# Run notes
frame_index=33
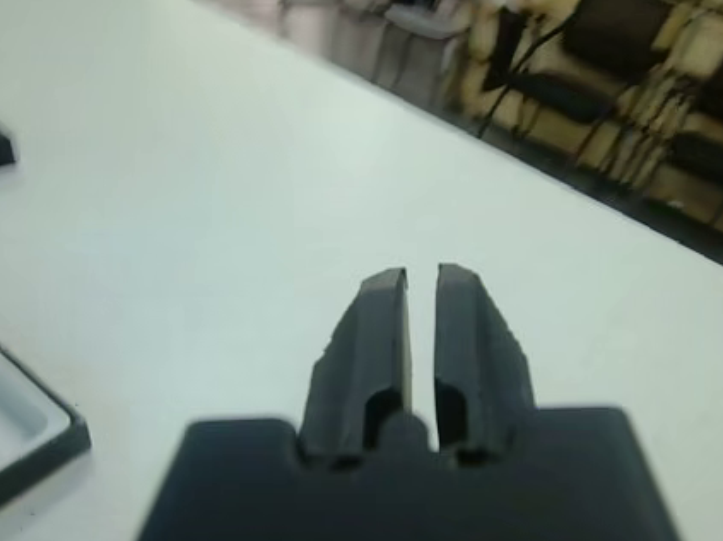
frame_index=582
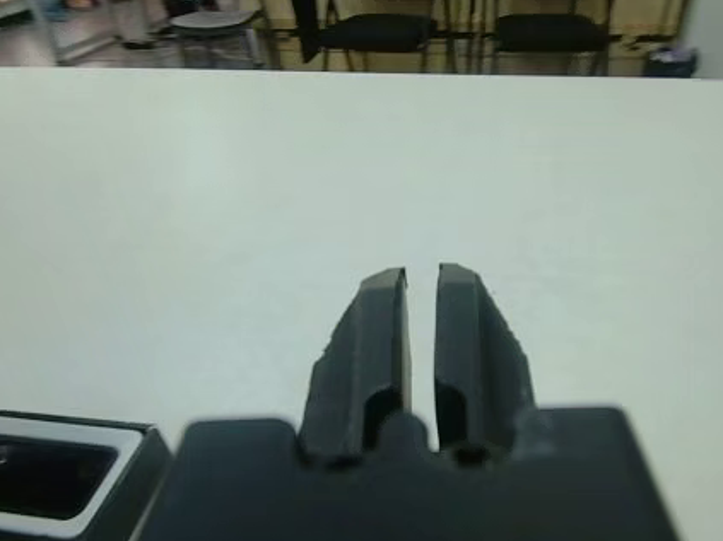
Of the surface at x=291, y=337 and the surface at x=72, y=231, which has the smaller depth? The surface at x=291, y=337.
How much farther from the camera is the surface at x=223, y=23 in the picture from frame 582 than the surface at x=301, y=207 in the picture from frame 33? 2.09 meters.
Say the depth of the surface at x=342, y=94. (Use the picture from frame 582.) 0.60 meters.
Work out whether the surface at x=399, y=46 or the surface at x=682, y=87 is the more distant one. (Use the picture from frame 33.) The surface at x=399, y=46.
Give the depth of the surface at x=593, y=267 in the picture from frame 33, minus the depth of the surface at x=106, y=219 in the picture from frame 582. 0.07 meters.
